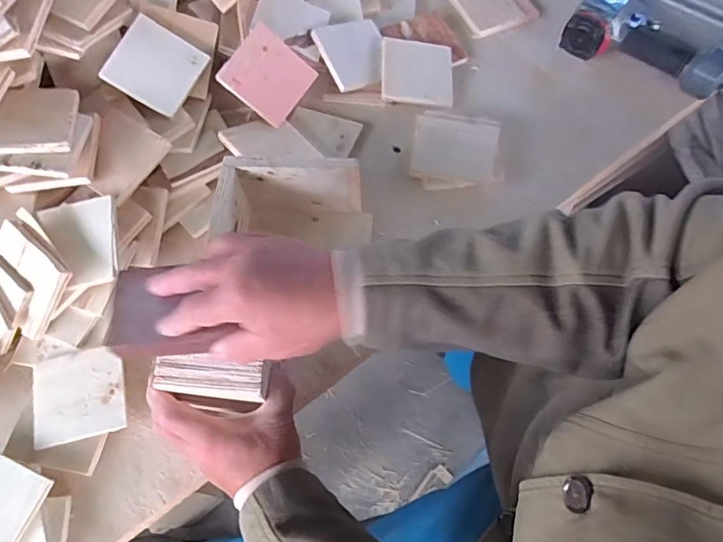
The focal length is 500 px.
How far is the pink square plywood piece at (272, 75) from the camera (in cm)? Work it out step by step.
Opposite edges: (234, 51), (298, 103)
True size: about 10.3 cm
Size in the image = sqrt((298 - 234)^2 + (103 - 51)^2) = 82 px
Distance = focal length * true size / size in the image = 500 * 10.3 / 82 = 62.8 cm
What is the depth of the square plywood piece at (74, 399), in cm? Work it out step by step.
Opposite edges: (78, 351), (78, 442)
True size: about 9.5 cm
Size in the image = 442 - 351 = 91 px
Distance = focal length * true size / size in the image = 500 * 9.5 / 91 = 52.2 cm
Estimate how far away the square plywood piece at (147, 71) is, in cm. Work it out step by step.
Opposite edges: (117, 44), (192, 91)
True size: about 10.6 cm
Size in the image = sqrt((192 - 117)^2 + (91 - 44)^2) = 89 px
Distance = focal length * true size / size in the image = 500 * 10.6 / 89 = 59.6 cm
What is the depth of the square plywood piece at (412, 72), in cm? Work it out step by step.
Opposite edges: (380, 72), (452, 72)
True size: about 9.5 cm
Size in the image = 452 - 380 = 72 px
Distance = focal length * true size / size in the image = 500 * 9.5 / 72 = 66.0 cm
